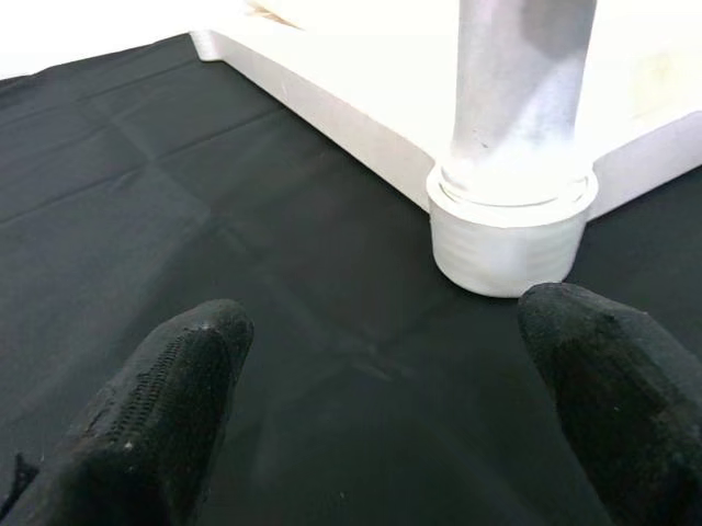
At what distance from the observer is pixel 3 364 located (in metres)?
0.174

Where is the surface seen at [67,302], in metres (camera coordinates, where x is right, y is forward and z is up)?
(-0.128, 0.197, -0.018)

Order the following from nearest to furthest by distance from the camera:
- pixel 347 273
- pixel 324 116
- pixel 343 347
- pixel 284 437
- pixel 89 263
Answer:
pixel 284 437
pixel 343 347
pixel 347 273
pixel 89 263
pixel 324 116

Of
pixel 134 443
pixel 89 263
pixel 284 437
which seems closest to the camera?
pixel 134 443

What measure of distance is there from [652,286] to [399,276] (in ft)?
0.297

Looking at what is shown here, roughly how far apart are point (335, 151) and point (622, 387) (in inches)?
9.00

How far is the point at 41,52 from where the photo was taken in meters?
0.541

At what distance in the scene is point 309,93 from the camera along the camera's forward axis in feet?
0.878

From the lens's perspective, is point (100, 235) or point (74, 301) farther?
point (100, 235)

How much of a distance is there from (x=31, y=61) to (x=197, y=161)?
1.394 ft

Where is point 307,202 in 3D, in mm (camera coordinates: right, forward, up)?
(-25, 234, 32)

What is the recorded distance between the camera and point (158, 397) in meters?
0.065

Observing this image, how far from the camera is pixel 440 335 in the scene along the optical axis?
15.5 cm

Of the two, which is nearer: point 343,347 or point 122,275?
point 343,347

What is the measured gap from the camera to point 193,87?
40.8 cm

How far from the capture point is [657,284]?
15.8 centimetres

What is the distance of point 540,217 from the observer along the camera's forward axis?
135 millimetres

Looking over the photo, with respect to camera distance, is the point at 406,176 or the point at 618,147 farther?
the point at 406,176

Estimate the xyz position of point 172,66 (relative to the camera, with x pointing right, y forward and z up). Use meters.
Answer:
(-0.194, 0.474, 0.210)

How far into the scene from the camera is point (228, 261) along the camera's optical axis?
0.204m

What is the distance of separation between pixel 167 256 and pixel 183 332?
150 millimetres

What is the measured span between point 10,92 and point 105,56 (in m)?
0.117

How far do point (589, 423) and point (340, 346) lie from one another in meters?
0.095
